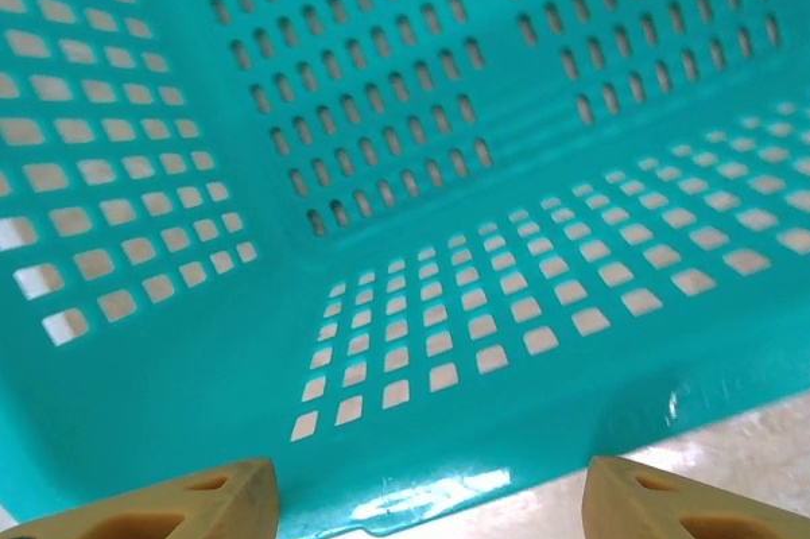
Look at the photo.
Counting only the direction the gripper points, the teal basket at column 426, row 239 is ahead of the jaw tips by 12 centimetres.
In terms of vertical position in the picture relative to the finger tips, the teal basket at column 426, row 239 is further up.
